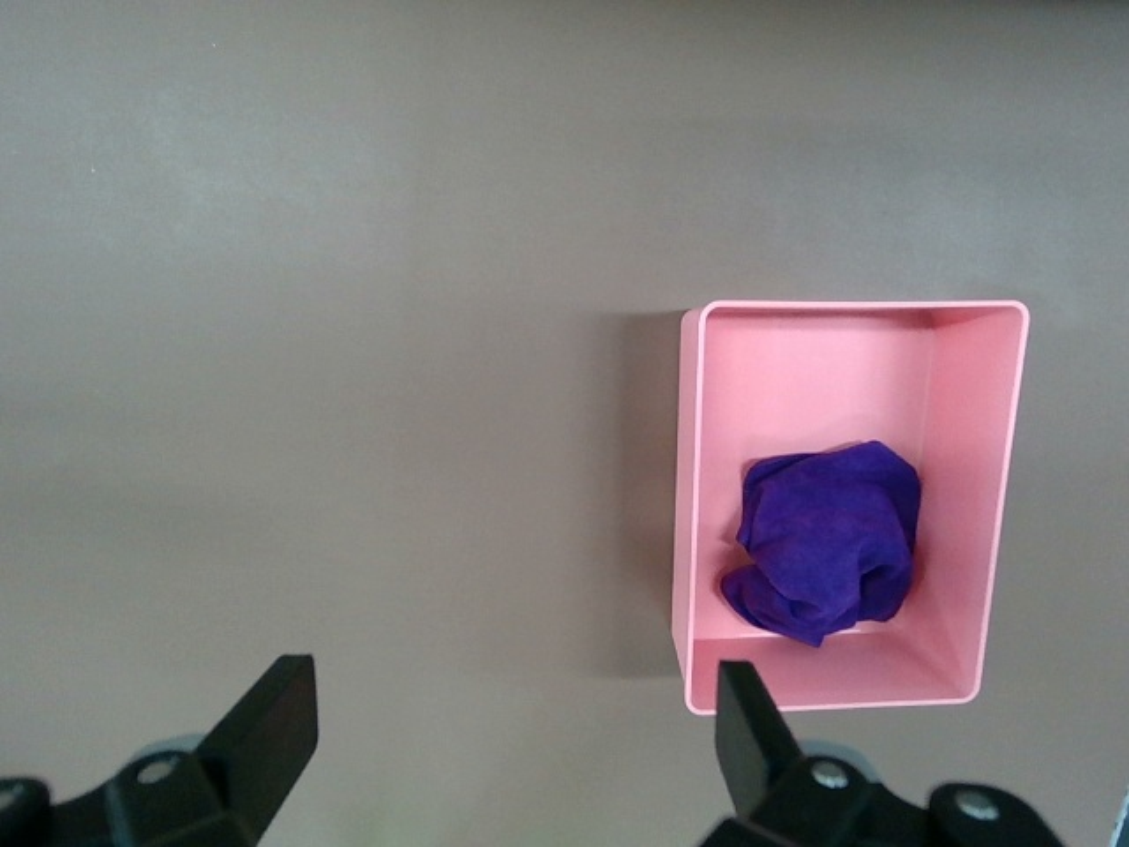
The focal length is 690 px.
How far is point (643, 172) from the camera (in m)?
0.548
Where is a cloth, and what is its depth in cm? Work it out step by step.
Location: (829, 519)
Opposite edges: (802, 640), (846, 448)
Span in the image = √((846 − 802)² + (640 − 448)²) = 197 px
Real span ≈ 17.2 cm
Distance = focal length × real span / span in the image = 690 × 17.2 / 197 = 60.2 cm
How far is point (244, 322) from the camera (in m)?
0.552
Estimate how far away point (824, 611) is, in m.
0.566
